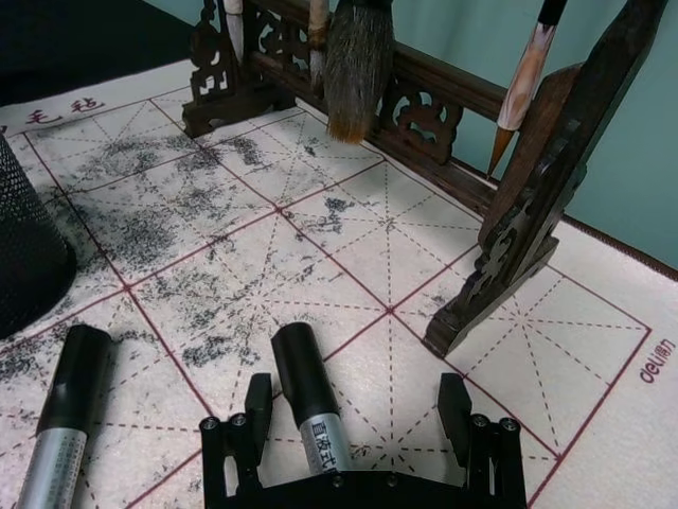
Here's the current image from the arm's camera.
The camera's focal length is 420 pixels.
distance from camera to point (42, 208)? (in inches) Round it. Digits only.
8
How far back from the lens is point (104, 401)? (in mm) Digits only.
186
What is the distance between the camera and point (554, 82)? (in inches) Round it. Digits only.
6
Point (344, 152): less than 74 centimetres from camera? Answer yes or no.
yes
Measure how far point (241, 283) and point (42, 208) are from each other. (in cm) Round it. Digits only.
11
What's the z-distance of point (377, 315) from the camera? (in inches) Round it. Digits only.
9
